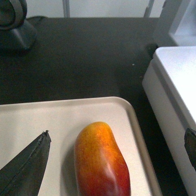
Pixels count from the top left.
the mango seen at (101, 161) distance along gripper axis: 1.6 inches.
